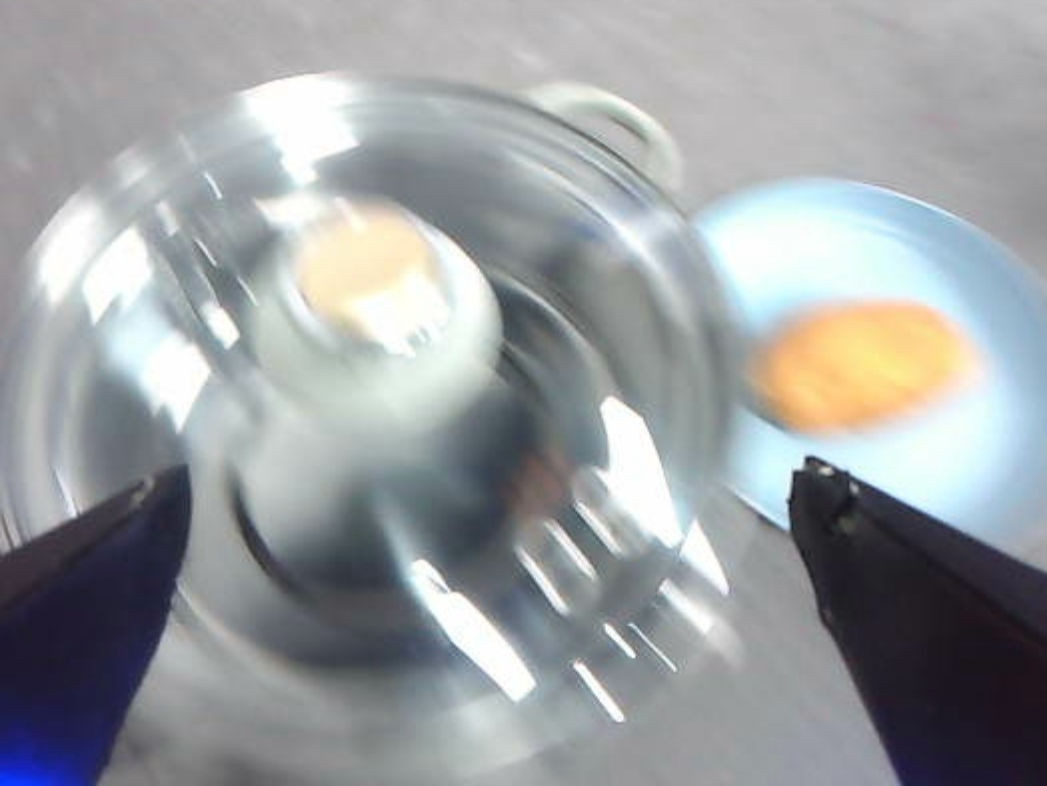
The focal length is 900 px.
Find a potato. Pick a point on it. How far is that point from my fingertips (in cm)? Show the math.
Where the fingertips would meet: at (493, 490), depth ≈ 13.3 cm
Potato: at (860, 363), depth ≈ 41.4 cm
Forward = object depth - fingertip depth = 41.4 - 13.3 = 28.1 cm
Right of the fingertips ≈ 16.6 cm
Down from the fingertips ≈ -0.2 cm
Straight-line distance = √(forward² + right² + down²) = √(28.1² + 16.6² + (-0.2)²) = 32.6 cm
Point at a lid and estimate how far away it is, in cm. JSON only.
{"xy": [140, 327], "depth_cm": 33.3}
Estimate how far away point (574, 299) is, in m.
0.368
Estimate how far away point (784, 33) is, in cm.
56.7
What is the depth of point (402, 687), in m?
0.271
